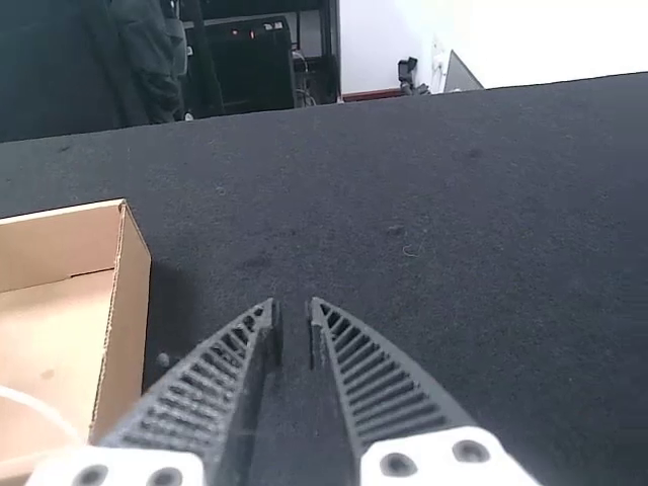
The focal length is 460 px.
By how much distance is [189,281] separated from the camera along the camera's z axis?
27.5 cm

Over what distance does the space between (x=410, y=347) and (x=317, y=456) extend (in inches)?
2.74

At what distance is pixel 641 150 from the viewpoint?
334 millimetres

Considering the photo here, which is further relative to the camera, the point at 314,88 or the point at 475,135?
the point at 314,88

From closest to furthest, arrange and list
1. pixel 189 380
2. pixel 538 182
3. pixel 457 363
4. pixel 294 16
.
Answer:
1. pixel 189 380
2. pixel 457 363
3. pixel 538 182
4. pixel 294 16

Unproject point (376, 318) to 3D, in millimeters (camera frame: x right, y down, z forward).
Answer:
(32, 43, 247)

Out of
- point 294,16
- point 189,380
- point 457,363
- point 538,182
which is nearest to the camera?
point 189,380

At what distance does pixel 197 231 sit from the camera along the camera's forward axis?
305mm

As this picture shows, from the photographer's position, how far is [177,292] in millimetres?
271

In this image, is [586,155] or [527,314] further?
[586,155]

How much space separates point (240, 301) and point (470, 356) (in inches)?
4.99

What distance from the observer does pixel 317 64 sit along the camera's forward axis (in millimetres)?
1576

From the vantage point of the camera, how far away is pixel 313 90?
1.569 meters

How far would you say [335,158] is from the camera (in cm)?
35.1

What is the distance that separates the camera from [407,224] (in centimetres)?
29.6

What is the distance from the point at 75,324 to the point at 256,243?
11.3 cm

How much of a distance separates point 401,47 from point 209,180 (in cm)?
118.3

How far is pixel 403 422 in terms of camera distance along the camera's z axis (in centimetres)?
8.8

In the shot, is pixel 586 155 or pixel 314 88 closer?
pixel 586 155

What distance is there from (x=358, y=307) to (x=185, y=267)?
11.1cm

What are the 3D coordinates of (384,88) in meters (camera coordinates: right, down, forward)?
(0.210, -0.474, 1.449)

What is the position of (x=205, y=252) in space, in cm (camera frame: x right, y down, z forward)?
(-7.2, 0.9, 29.1)

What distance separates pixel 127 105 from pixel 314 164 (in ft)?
1.466
